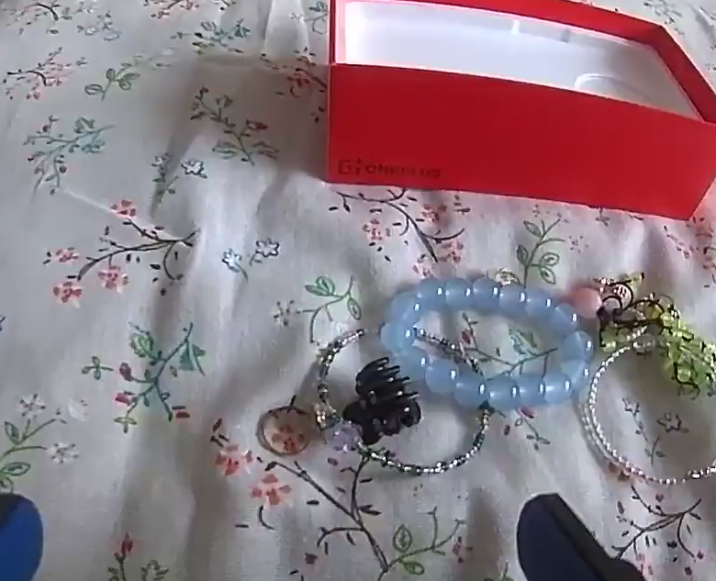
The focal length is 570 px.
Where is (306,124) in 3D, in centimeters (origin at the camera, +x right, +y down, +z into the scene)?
(-2.2, -7.7, 25.3)

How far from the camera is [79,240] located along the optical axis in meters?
0.202

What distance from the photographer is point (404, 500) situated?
16.2 cm

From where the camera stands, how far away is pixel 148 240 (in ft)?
0.676

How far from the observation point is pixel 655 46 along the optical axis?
0.841 ft

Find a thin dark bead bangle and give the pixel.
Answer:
[428,470]

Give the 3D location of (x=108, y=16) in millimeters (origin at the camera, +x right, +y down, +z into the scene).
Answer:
(-146, -174, 296)

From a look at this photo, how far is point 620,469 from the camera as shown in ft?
0.574

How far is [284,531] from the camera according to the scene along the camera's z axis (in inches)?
6.07

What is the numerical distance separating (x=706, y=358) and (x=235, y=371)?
18.2 cm

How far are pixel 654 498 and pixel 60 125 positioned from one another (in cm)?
30.1

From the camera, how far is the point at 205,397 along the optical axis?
0.177 metres

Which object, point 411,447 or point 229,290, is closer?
point 411,447

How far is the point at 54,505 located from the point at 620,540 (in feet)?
0.600

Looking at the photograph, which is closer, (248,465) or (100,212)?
(248,465)

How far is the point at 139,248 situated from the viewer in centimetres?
20.3

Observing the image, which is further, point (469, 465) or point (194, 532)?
point (469, 465)

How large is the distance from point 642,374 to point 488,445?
0.075m
